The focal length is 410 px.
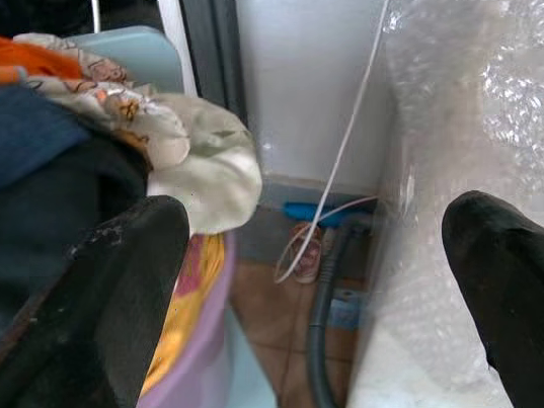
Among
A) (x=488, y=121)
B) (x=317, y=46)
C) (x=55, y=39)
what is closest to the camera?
(x=488, y=121)

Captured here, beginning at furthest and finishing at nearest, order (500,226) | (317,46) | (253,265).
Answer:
(253,265)
(317,46)
(500,226)

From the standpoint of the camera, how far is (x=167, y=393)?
254mm

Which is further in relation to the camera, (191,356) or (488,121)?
(191,356)

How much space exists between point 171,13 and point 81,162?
717 millimetres

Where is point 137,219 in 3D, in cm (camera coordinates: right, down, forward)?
(-2.7, 0.3, 8.3)

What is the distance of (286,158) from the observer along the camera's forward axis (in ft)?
3.188

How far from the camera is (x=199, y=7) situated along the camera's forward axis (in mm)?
718

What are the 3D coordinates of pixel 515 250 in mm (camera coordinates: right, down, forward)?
(43, 8, 71)

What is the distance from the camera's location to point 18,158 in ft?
0.656

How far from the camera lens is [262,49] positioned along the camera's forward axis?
2.639ft

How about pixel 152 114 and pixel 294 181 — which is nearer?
pixel 152 114

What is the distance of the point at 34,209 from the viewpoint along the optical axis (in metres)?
0.199

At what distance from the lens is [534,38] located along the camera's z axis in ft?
0.558

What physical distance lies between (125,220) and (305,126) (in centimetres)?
84.0

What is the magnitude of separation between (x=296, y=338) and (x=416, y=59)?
2.440ft

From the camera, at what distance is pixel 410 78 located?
0.234m

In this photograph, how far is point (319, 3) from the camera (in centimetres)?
71.1

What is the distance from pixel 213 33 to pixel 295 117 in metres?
0.247

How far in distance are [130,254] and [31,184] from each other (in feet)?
0.519

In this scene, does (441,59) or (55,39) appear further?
(55,39)

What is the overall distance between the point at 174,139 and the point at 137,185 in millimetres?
61

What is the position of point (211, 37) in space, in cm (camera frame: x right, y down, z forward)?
(-11.2, -30.7, 75.6)
